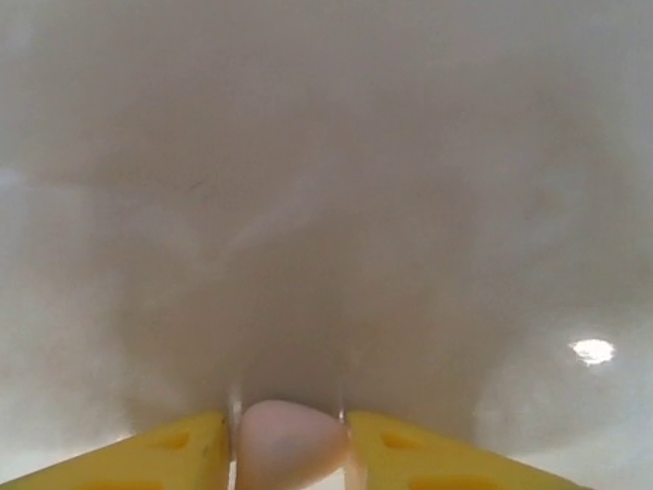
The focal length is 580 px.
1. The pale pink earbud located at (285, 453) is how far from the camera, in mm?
87mm from the camera.
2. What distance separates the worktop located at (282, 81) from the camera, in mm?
I'd say 76mm.
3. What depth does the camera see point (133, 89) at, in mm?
It's roughly 76mm from the lens.
